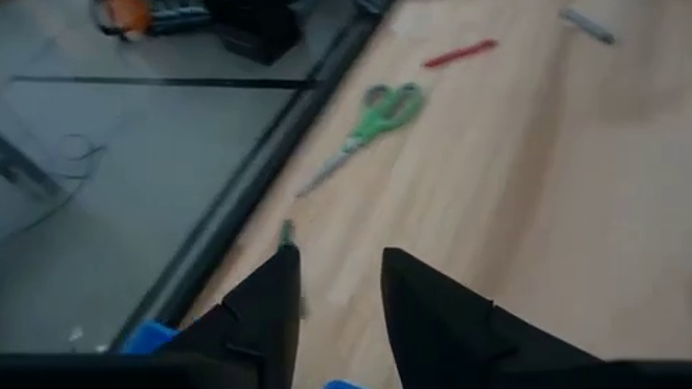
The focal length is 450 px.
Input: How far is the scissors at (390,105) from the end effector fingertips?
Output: Roughly 44.5 centimetres.
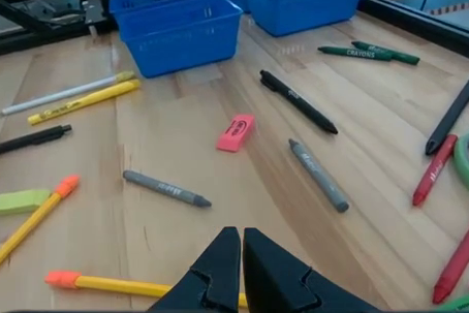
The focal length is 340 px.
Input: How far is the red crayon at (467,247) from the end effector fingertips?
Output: Roughly 16.6 centimetres.
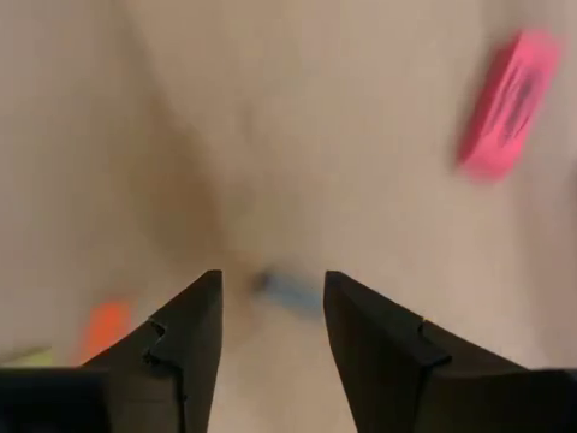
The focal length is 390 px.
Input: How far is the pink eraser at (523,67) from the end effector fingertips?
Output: Roughly 11.3 centimetres.
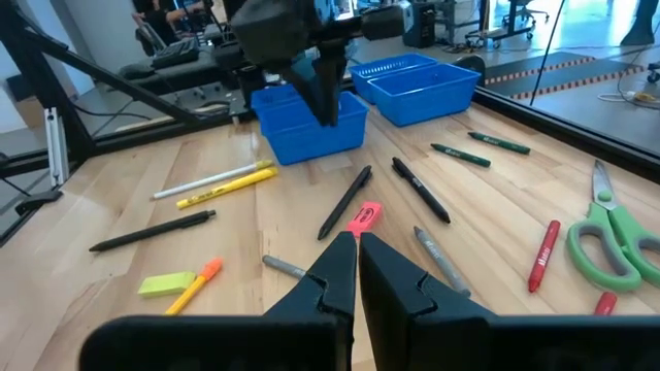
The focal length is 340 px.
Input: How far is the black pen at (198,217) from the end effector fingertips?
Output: Roughly 32.9 centimetres.
